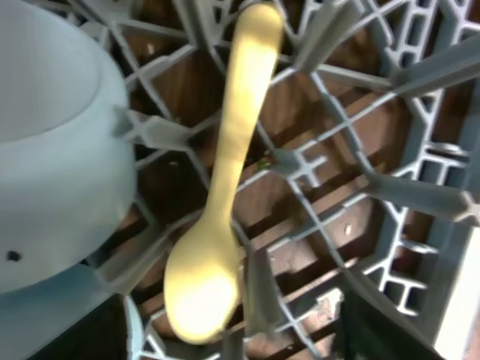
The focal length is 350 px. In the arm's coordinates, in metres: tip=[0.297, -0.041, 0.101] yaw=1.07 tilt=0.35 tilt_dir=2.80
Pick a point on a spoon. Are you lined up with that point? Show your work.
Spoon: at (201, 273)
Where the gripper would land: (236, 253)
Error right in the image: about -0.016 m
Error up in the image: about -0.009 m
Image right, in the arm's axes = (cos(yaw), sin(yaw)) = (cos(1.07), sin(1.07)) = (0.480, 0.877)
Image up, in the arm's axes = (-sin(yaw), cos(yaw)) = (-0.877, 0.480)
Move = error right * image right + error up * image up = -0.016 * (0.480, 0.877) + (-0.009) * (-0.877, 0.480) = (0.000, -0.018) m
Target = tip + move = (0.297, -0.041) + (0.000, -0.018) = (0.297, -0.059) m
Length of the move = sqrt(0.000^2 + (-0.018)^2) = 0.018 m
Lined up (within 0.02 m)? 0.018 < 0.02, so yes
